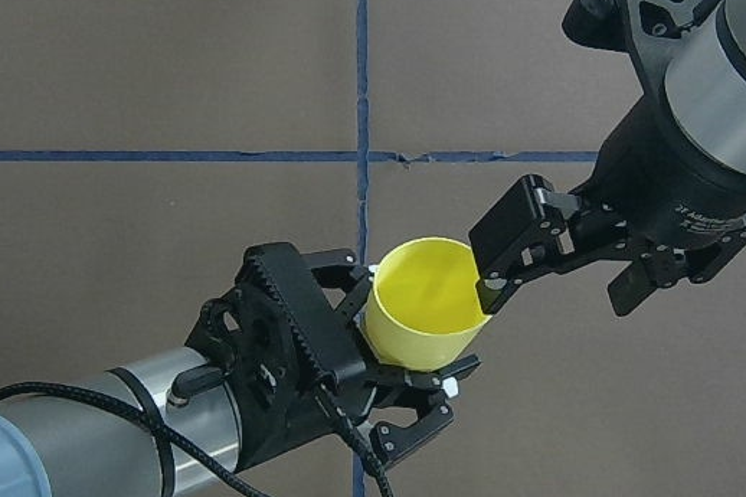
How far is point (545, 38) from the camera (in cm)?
94.0
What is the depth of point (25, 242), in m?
0.86
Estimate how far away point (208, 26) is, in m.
0.94
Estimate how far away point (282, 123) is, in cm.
90.8
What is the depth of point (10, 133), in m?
0.90
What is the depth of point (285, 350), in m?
0.48
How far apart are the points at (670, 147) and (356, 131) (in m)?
0.48
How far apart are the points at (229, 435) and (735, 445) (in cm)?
47.0
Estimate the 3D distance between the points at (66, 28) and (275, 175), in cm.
25.0
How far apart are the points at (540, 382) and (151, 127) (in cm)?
41.0
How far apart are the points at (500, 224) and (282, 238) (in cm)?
37.8
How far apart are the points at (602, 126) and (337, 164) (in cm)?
24.1
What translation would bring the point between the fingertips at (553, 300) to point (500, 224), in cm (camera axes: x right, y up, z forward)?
-4.1, 4.1, -8.3
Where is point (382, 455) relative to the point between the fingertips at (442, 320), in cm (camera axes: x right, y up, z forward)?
-3.9, -7.2, -8.9
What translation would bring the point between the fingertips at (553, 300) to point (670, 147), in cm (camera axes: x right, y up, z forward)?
2.8, 7.2, -14.8
